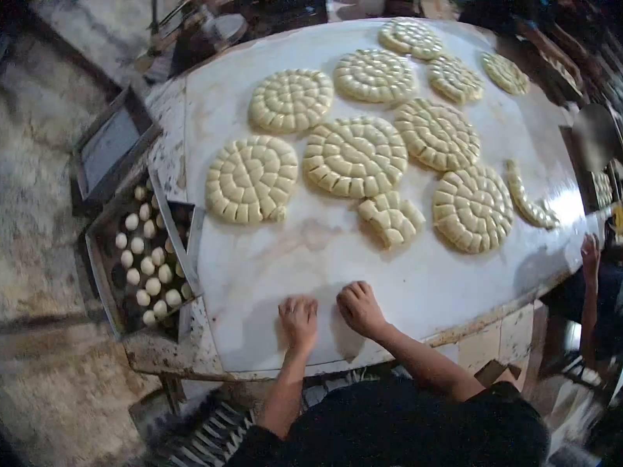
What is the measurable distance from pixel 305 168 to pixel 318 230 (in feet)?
0.55

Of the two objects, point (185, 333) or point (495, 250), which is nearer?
point (495, 250)

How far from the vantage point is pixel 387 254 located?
22.76 inches

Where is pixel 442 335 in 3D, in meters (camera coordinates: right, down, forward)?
(0.365, 0.284, 0.547)

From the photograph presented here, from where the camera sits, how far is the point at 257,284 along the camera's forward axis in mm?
607

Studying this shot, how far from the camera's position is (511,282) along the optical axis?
53.1 centimetres

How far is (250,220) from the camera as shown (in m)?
0.62

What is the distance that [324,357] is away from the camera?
0.57 meters

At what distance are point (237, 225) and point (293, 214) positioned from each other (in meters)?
0.16

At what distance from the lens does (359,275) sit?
58.5 cm

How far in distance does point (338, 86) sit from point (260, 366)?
85.5 cm

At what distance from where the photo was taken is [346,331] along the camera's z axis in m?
0.58

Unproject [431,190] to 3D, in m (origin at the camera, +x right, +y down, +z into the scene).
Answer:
(0.319, -0.115, 0.572)

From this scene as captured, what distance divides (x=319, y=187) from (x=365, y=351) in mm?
447

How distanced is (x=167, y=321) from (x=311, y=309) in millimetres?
456

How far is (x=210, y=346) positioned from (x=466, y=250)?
0.78m

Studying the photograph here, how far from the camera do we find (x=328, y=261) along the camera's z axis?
597 mm

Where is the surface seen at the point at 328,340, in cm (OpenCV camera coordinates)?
(4.3, 27.6, 57.1)

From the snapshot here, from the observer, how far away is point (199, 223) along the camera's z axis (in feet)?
2.11
